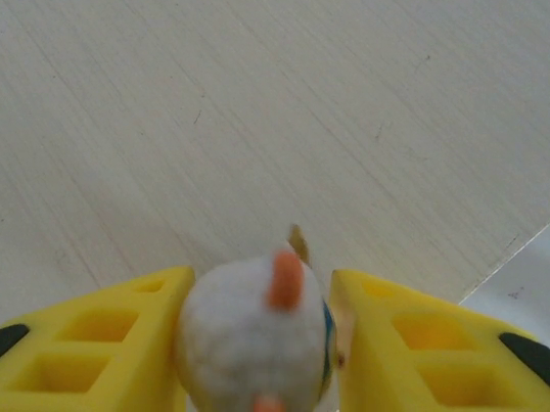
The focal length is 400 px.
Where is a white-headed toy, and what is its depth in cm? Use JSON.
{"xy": [256, 350], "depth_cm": 6.9}
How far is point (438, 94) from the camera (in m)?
0.112
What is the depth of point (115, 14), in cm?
13.0
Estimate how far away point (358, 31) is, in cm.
11.9
